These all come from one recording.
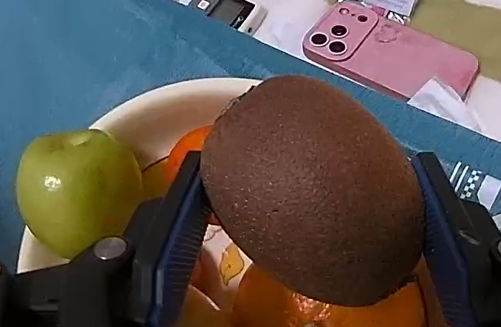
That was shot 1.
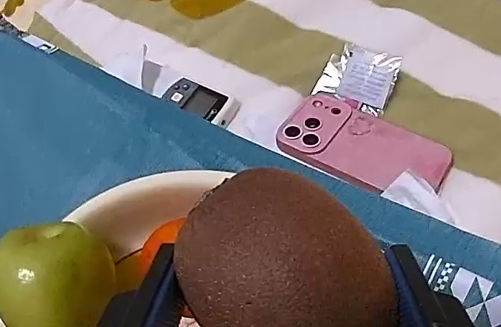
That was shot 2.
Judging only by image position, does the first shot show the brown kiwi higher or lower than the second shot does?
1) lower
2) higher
2
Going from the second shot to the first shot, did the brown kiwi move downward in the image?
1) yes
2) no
2
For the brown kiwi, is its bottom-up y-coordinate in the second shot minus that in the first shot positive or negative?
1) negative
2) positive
1
